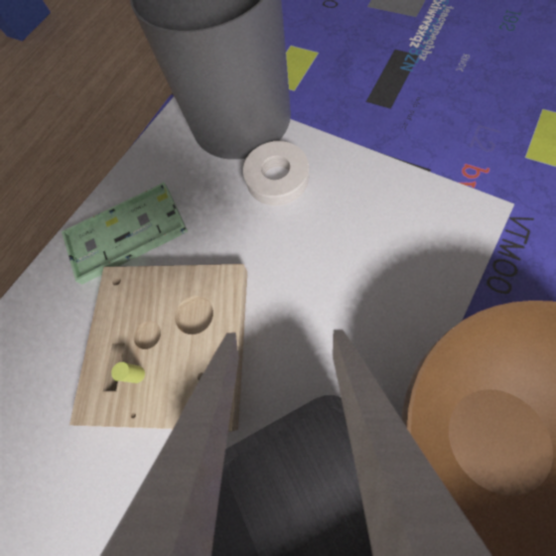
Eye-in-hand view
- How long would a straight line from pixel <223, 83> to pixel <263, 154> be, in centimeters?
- 8.6 centimetres.
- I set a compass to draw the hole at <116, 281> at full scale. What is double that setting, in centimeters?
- 0.9 centimetres.
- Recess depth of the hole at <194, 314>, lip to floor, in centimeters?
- 1.3 centimetres.
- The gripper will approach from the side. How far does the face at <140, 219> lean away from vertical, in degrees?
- 90 deg.
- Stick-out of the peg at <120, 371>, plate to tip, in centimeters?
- 2.8 centimetres.
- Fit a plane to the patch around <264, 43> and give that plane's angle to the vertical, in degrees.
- 0 deg.
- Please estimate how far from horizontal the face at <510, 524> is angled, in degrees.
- 39 deg.
